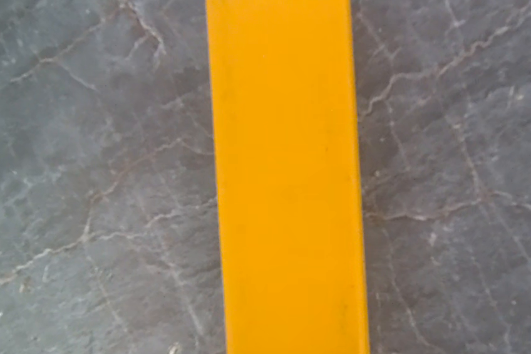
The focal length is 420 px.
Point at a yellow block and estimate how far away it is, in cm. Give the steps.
Position in the image: (280, 34)
Edges: (218, 209), (360, 201)
Size in the image = √((360 - 218)² + (209 - 201)²) = 142 px
Actual size ≈ 2.9 cm
Distance from the camera = focal length · actual size / size in the image = 420 · 2.9 / 142 = 8.6 cm
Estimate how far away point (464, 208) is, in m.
0.10
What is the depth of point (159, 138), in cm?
10.5
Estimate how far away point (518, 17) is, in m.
0.09
